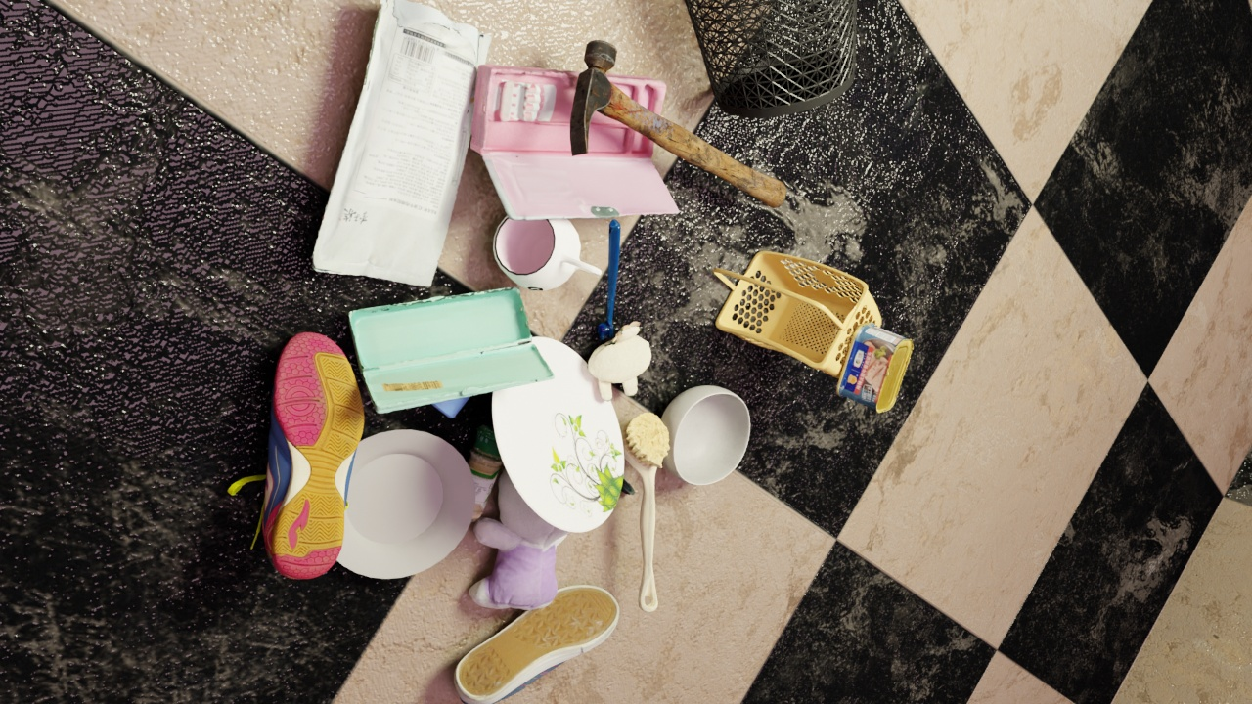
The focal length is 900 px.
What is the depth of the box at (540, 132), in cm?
97.7
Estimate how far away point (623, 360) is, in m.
1.080
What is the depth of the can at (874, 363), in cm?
111.0
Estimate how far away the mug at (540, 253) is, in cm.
97.6
